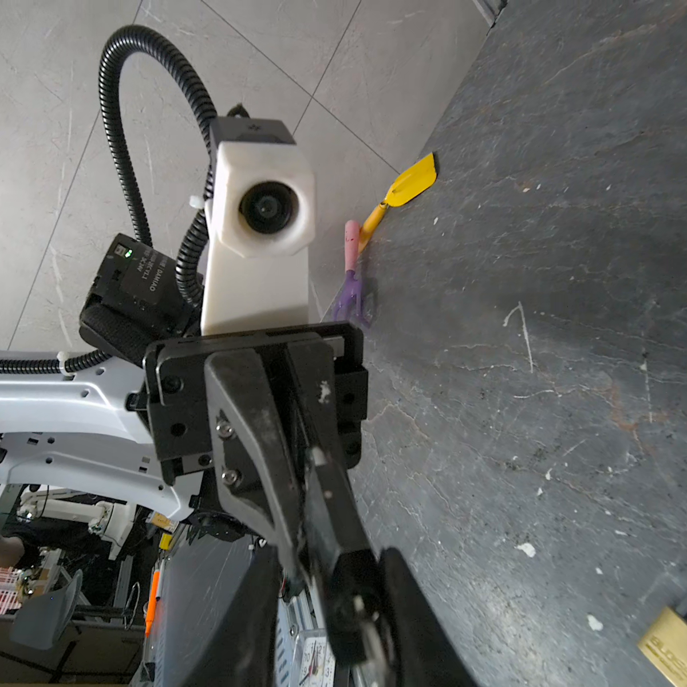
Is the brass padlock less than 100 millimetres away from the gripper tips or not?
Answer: No.
